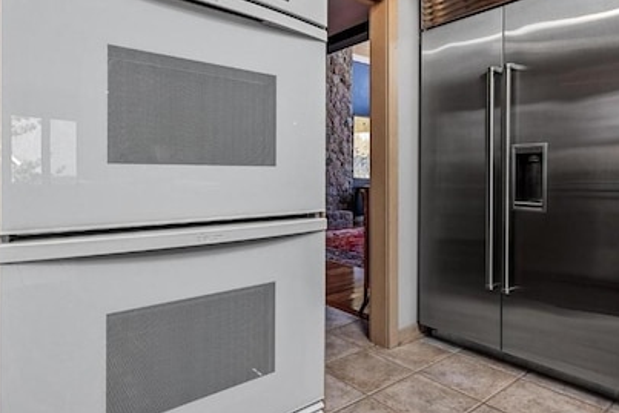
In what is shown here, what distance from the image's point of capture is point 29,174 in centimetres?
74

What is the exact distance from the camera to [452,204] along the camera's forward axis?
2330 millimetres

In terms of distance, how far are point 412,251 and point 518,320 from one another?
0.66 m

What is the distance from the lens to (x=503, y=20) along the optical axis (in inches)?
80.1

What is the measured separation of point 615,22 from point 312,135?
1485mm

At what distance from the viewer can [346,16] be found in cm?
335

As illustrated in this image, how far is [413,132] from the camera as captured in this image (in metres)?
2.49

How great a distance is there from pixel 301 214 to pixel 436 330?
1.70 m

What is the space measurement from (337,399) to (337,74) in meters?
6.04

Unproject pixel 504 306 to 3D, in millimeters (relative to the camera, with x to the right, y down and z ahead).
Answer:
(978, 494, 2144)

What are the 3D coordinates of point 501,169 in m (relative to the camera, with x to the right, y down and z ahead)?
(0.96, -0.19, 2.09)

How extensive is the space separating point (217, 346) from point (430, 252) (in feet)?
5.62

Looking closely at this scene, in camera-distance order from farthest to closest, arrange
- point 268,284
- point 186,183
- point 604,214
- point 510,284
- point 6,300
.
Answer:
point 510,284 > point 604,214 > point 268,284 > point 186,183 > point 6,300

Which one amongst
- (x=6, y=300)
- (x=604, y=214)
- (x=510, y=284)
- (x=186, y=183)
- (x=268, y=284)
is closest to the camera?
(x=6, y=300)

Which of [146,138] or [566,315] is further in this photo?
[566,315]

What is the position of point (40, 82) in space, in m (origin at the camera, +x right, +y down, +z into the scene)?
(-0.48, -0.23, 0.73)

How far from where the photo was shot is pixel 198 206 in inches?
37.2

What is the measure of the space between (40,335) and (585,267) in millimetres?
2015

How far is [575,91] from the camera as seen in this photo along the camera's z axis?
182cm

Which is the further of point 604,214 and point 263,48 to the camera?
point 604,214

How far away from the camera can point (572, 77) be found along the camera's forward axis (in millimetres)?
1830

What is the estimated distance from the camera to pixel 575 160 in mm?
1844

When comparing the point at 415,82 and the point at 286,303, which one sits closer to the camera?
the point at 286,303
